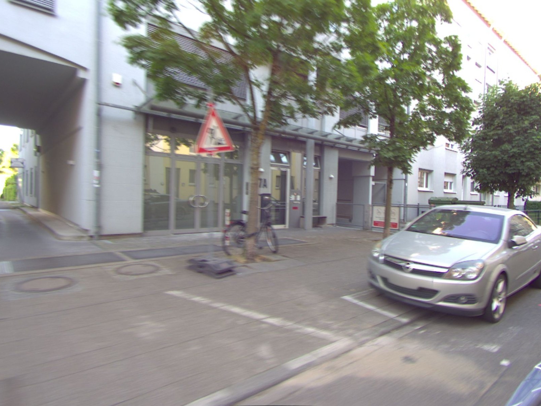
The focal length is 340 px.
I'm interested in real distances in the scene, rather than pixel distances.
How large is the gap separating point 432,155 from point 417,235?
1794 cm

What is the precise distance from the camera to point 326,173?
46.9 feet

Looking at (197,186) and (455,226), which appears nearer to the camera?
(455,226)

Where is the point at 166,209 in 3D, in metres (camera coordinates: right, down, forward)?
(-3.17, 0.20, 10.29)

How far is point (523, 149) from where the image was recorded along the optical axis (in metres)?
15.3

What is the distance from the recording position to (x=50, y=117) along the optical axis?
45.9ft

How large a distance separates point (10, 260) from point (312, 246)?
6.27m

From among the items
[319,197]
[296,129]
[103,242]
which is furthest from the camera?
[319,197]

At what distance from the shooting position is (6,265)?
18.5ft

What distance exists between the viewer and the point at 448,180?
2334cm

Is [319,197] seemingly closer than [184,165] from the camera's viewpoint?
No

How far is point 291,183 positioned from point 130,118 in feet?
27.8

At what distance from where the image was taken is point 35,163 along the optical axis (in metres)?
19.1

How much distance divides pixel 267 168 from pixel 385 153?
15.4 feet

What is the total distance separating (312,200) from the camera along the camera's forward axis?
41.8 ft

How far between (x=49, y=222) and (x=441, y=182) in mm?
21218

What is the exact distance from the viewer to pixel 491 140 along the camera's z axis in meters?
16.2

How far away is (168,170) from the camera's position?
33.6 ft

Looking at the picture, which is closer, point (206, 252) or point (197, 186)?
point (206, 252)

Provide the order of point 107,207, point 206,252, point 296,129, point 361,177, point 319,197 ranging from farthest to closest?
point 361,177
point 319,197
point 296,129
point 107,207
point 206,252

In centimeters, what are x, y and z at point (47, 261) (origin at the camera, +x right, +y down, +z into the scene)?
(-397, 100, 605)

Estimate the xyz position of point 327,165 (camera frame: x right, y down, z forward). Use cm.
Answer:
(248, -153, 1436)

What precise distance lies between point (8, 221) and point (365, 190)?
15084 mm
